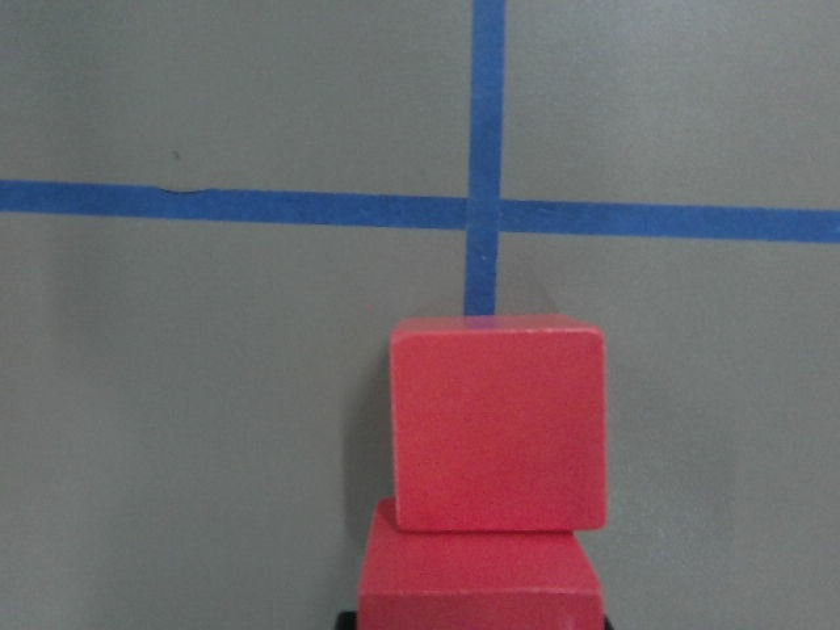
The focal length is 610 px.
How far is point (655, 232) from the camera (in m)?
0.19
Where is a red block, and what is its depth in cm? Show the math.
Pixel: (481, 584)
Edges: (364, 564), (589, 564)
Apparent size = 589 - 364 = 225 px
Real size ≈ 5.1 cm
Distance from the camera = focal length · real size / apparent size = 610 · 5.1 / 225 = 13.8 cm
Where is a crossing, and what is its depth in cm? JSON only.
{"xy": [486, 210], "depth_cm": 18.9}
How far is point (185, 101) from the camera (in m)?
0.19
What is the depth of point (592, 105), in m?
0.19
